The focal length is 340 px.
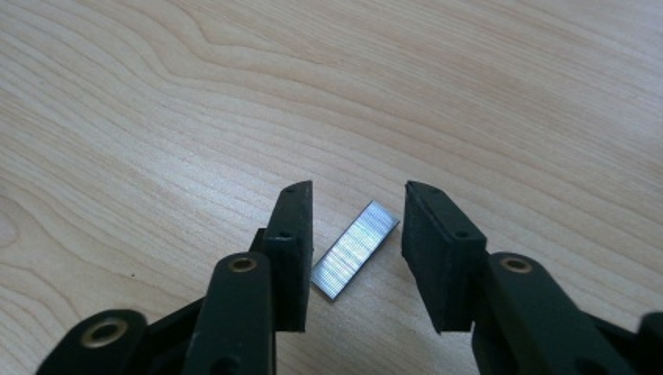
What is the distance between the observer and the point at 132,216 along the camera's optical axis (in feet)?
0.432

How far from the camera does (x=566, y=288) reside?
11.4cm

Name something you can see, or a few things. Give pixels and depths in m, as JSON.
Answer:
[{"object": "staple strip", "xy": [355, 249], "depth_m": 0.115}]

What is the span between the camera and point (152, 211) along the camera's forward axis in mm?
132

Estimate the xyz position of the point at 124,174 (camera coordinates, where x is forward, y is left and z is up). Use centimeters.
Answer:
(13.9, 8.5, 0.5)

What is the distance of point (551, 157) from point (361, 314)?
9.7 cm

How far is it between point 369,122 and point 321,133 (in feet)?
0.069

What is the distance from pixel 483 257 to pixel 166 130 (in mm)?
135

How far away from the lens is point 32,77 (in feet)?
0.536

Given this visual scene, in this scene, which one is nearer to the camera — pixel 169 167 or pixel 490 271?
pixel 490 271

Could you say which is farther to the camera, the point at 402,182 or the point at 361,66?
the point at 361,66

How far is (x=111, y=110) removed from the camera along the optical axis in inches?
6.03

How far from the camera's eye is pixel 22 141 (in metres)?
0.148

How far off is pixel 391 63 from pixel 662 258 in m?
0.126

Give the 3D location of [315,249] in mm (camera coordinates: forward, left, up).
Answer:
(123, 6, -23)

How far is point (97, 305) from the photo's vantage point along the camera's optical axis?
4.65 inches

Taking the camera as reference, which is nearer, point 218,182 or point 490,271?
point 490,271

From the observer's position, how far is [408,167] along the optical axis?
13.5 cm
